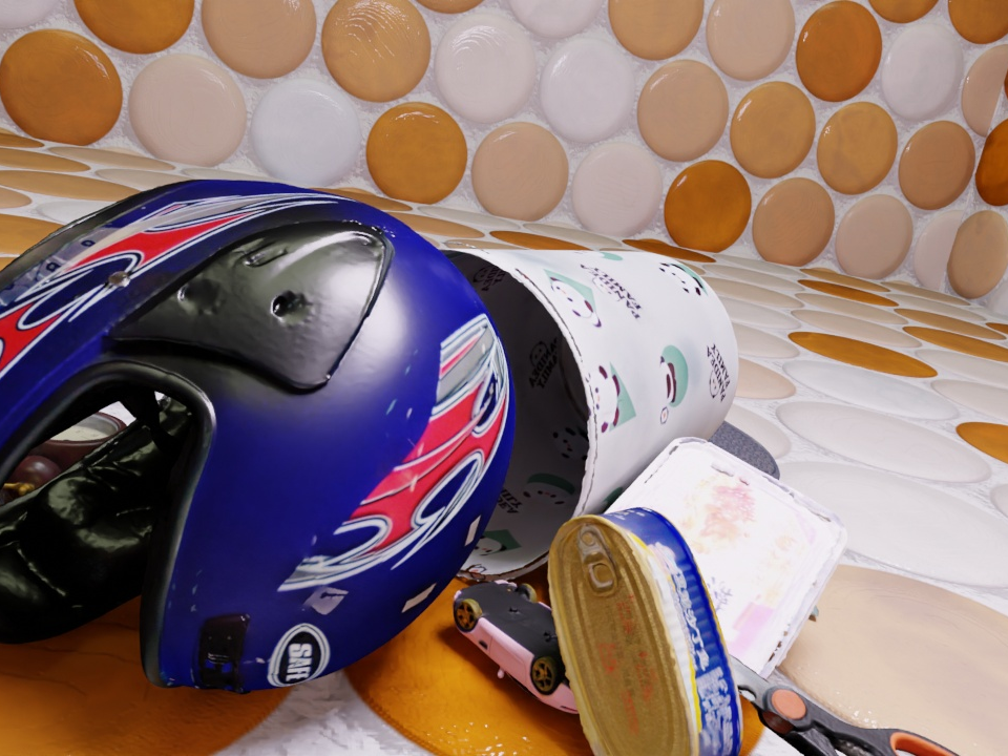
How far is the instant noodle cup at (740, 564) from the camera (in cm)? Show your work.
Edges: (634, 481), (815, 609)
Physical size ≈ 14.3 cm
Size in pixels = √((815 − 634)² + (609 − 481)²) = 222 px
Focal length ≈ 960 px
Depth = focal length × physical size / size in pixels = 960 × 14.3 / 222 = 61.8 cm
